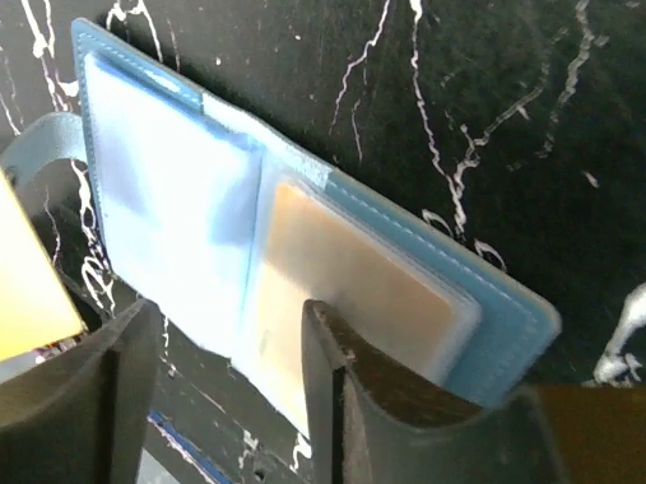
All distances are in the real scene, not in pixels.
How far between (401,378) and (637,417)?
5.8 centimetres

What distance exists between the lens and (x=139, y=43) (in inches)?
6.21

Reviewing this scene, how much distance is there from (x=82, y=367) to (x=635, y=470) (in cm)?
8.1

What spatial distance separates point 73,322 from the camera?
0.499 feet

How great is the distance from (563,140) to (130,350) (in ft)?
0.300

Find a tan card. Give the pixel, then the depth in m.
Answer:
(339, 273), 0.142 m

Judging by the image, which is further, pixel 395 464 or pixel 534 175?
pixel 534 175

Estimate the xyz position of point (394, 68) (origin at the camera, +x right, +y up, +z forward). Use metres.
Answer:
(0.014, 0.035, 0.114)

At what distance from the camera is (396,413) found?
0.235 feet

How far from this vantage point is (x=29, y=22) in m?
0.190

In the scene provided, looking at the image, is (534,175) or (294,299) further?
(294,299)

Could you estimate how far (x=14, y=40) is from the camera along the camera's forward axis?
0.666 feet

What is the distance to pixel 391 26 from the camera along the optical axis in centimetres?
11.0

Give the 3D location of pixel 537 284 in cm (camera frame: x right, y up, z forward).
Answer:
(4.3, -0.9, 11.9)

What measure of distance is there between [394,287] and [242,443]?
0.159 meters

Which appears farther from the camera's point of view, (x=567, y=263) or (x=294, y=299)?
(x=294, y=299)

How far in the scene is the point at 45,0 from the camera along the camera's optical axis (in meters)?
0.177

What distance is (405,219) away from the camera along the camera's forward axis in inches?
4.97
